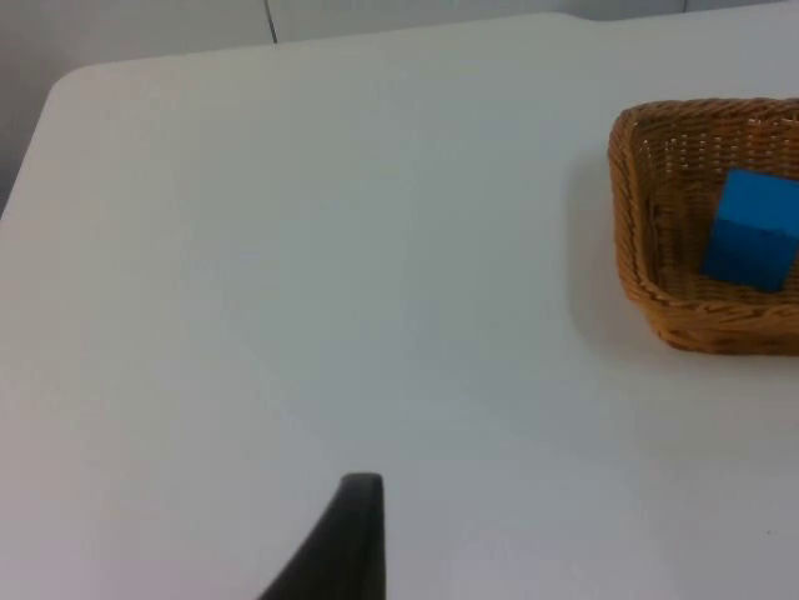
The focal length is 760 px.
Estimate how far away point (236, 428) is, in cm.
46.6
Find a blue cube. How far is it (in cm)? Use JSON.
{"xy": [753, 230], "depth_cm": 45.7}
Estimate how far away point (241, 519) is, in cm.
42.7
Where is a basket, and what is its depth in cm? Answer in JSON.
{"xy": [649, 288], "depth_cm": 42.9}
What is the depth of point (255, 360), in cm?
49.8
